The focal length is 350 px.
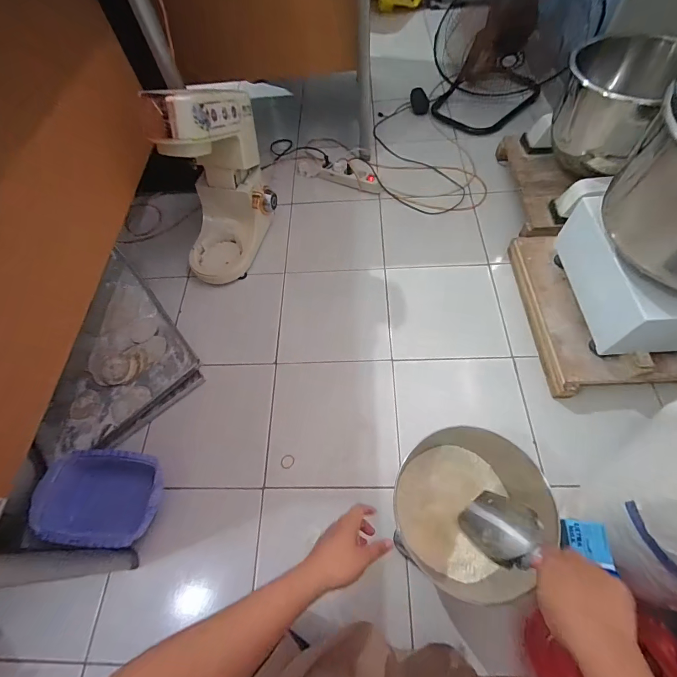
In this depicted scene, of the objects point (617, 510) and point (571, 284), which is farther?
point (571, 284)

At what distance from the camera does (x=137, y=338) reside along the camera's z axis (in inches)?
37.28

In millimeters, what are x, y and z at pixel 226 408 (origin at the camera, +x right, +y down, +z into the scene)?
(-277, 173, 878)

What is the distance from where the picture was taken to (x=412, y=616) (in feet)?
2.160

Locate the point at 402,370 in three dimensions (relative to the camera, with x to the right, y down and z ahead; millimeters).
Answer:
(158, 80, 877)

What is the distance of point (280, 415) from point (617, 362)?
0.772m

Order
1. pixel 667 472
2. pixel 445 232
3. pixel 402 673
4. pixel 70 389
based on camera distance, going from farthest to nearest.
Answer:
pixel 445 232, pixel 70 389, pixel 667 472, pixel 402 673

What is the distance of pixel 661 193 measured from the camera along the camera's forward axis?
600 mm

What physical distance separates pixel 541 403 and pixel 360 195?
837 millimetres

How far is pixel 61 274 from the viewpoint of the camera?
1.958 ft

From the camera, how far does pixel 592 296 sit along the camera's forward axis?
789 mm

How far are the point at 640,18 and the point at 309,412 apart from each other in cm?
142.3

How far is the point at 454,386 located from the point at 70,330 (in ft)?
2.696

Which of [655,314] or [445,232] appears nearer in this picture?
[655,314]

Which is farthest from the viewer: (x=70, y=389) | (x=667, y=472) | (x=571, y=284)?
(x=70, y=389)

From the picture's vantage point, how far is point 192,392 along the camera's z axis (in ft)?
2.929

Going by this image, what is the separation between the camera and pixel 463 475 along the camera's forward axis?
2.201 ft

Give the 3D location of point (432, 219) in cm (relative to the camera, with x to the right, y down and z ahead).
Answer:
(30.7, -39.0, 115.4)

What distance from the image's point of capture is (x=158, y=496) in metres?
0.727

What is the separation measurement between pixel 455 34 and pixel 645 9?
1.717 feet

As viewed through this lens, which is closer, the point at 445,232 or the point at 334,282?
the point at 334,282

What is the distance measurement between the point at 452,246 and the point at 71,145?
95.5cm

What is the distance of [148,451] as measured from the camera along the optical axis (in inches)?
32.96
